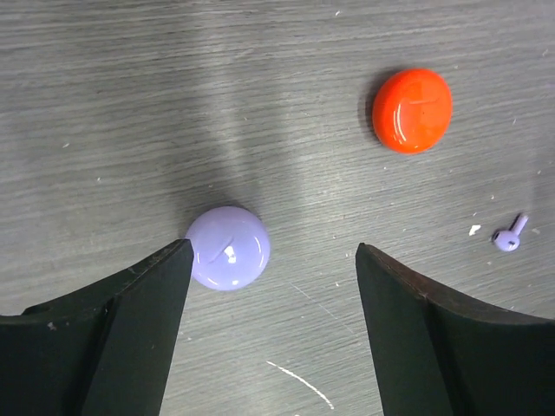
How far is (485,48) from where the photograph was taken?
21.7 cm

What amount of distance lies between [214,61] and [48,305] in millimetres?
141

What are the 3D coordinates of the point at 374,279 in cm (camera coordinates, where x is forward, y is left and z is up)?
(12.2, -3.5, -2.5)

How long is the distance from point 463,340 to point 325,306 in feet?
0.59

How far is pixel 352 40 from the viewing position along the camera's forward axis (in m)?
0.19

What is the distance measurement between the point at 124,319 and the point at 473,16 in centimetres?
25.0

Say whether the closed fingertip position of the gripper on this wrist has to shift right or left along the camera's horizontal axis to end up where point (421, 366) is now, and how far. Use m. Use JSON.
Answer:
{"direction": "right", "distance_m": 0.038}

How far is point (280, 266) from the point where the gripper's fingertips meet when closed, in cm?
7.3

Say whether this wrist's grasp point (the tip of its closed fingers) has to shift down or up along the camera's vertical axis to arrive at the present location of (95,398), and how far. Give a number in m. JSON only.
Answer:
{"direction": "down", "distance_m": 0.024}

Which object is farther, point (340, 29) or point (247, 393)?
point (247, 393)

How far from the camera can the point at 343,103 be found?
7.92 inches

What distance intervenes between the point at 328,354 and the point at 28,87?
24.4 centimetres

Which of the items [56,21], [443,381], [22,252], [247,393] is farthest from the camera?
[247,393]

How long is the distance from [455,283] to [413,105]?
0.506ft

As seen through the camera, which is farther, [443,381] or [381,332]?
[381,332]

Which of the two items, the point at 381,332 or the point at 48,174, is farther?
the point at 48,174

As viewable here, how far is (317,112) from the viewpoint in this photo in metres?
0.20

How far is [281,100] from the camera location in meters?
0.19

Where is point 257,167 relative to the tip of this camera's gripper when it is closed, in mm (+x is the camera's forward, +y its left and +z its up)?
(48, 10, 41)

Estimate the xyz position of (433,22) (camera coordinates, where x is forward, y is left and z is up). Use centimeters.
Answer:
(20.2, -9.4, 11.2)

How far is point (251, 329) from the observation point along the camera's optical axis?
227mm

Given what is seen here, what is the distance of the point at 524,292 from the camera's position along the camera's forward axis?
293mm

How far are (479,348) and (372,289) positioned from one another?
65mm

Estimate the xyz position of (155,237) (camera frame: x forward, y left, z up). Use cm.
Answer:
(19.3, 6.9, -1.6)

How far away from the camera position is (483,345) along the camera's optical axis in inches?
2.31

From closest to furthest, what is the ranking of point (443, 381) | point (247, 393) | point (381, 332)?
point (443, 381)
point (381, 332)
point (247, 393)

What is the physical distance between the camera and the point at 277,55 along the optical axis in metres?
0.18
